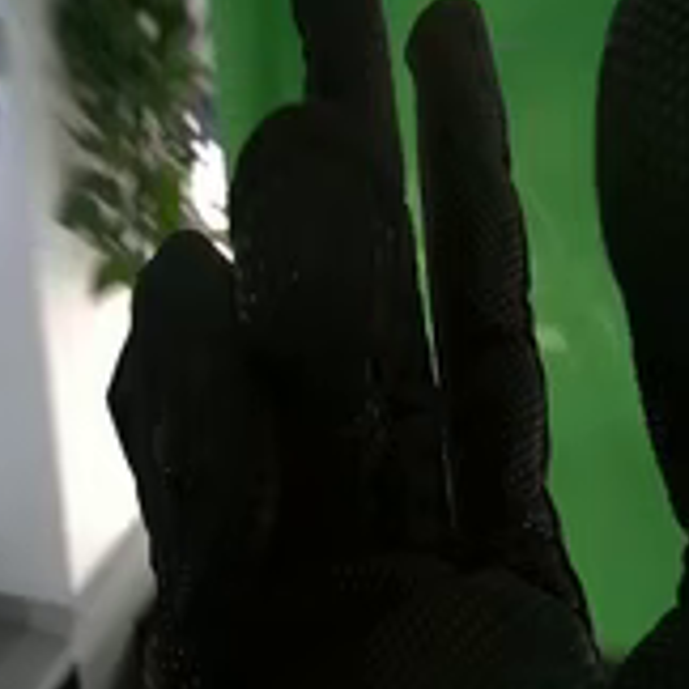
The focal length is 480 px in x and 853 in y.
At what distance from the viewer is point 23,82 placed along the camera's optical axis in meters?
2.458

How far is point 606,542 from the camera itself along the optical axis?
1.247 meters

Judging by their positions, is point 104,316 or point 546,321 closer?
point 546,321

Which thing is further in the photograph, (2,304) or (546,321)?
(2,304)

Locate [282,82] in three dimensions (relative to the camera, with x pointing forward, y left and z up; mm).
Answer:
(1338, 170, 411)

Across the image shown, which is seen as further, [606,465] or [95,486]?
[95,486]

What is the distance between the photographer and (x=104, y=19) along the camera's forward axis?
103.27 inches

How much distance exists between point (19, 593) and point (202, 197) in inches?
63.91

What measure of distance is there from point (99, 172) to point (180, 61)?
574 mm

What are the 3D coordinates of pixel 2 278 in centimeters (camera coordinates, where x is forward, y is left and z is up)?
(255.1, 176.0, 19.3)

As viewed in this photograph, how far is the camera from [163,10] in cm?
267.1

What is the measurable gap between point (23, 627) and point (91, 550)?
1.443 feet

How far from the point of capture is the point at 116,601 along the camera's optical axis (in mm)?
2945

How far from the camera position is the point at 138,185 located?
9.112ft

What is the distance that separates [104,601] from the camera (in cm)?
288.0

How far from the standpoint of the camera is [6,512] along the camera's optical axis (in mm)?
2757

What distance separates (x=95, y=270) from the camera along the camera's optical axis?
282.9cm

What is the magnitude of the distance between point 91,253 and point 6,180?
0.450 m

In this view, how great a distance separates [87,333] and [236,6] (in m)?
2.003

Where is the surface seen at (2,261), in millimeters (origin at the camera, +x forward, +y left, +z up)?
(2537, 1751, 241)

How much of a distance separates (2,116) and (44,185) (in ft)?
0.812
